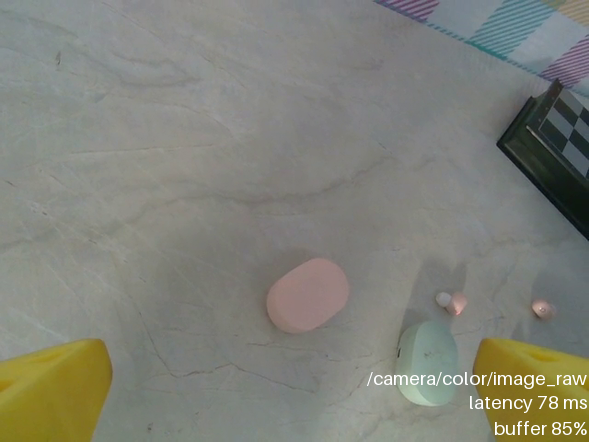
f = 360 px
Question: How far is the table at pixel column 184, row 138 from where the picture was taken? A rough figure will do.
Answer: 281 millimetres.

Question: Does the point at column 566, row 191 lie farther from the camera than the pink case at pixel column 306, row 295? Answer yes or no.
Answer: Yes.

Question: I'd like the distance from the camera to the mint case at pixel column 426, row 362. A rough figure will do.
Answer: 252 millimetres.

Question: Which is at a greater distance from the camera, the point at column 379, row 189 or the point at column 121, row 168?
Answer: The point at column 379, row 189.

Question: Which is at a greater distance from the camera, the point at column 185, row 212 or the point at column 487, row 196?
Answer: The point at column 487, row 196.

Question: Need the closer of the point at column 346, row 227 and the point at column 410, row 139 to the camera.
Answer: The point at column 346, row 227.

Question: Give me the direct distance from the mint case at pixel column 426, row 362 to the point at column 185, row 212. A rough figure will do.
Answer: 200 millimetres.

